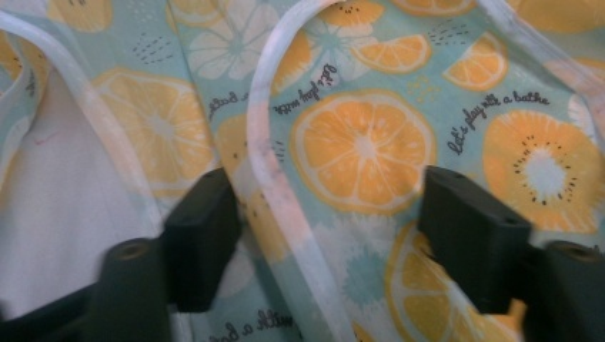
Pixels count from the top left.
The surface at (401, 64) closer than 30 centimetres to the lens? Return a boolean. True
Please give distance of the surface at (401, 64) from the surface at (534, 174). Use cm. 6.3 centimetres.
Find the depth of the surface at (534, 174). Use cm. 10.8 centimetres.
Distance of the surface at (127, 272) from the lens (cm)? 5.8 centimetres.
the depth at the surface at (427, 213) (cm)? 8.2 centimetres.
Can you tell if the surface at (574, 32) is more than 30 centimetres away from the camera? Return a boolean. False
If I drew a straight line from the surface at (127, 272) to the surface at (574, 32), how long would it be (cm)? 17.9 centimetres.
